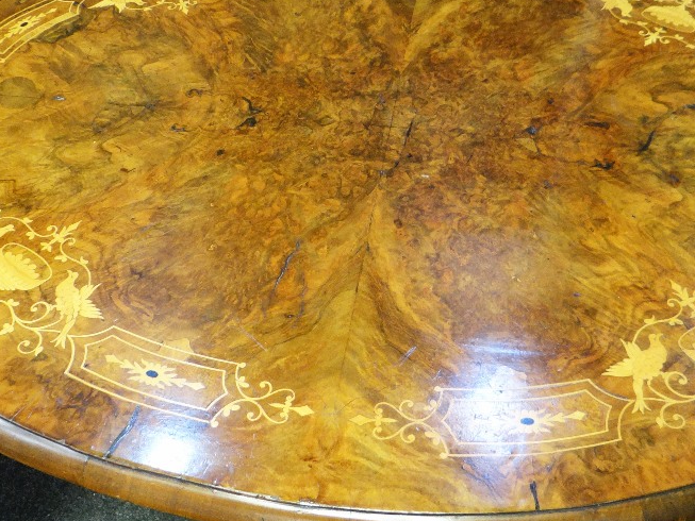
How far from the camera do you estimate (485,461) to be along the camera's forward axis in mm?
762

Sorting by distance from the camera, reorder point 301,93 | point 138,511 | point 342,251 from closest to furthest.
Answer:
point 342,251, point 301,93, point 138,511

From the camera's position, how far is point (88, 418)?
0.82 metres

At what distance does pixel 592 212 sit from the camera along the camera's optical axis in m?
1.01

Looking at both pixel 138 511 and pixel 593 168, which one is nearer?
pixel 593 168

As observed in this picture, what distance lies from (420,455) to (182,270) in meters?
0.38

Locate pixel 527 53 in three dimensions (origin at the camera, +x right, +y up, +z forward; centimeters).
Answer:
(30, 35, 127)

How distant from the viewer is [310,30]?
135 centimetres

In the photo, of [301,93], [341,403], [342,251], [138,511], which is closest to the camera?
[341,403]

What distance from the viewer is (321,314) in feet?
2.98

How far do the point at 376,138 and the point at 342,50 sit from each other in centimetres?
24

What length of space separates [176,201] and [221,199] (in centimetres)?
6

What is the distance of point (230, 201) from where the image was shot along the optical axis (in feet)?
3.45

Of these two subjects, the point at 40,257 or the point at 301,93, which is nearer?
the point at 40,257

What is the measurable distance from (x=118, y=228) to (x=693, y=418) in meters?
0.72

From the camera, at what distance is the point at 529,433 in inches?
30.7

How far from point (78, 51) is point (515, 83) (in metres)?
0.72

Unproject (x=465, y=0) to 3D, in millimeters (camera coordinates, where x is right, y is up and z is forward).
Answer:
(215, 474, 1388)

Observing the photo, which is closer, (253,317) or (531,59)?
(253,317)

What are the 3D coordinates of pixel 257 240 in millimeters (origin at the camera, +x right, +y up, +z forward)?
(-115, 25, 998)

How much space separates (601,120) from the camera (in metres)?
1.14

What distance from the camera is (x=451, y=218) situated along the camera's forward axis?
101cm

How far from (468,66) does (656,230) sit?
17.4 inches
